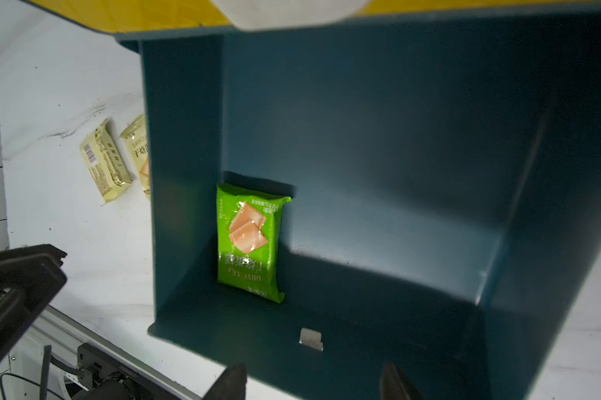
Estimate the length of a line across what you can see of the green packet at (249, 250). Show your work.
Physical size ~ 6.9 cm
Edge pixels: (246, 290), (254, 190)
Size in the image = sqrt((254 - 246)**2 + (290 - 190)**2) = 100 px
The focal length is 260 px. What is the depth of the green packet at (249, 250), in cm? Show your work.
Depth = focal length * physical size / size in the image = 260 * 6.9 / 100 = 17.9 cm
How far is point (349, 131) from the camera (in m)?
0.16
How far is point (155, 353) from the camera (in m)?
0.36
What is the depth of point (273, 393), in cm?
30.6
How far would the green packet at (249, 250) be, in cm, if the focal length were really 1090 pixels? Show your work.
Depth = focal length * physical size / size in the image = 1090 * 6.9 / 100 = 75.2 cm
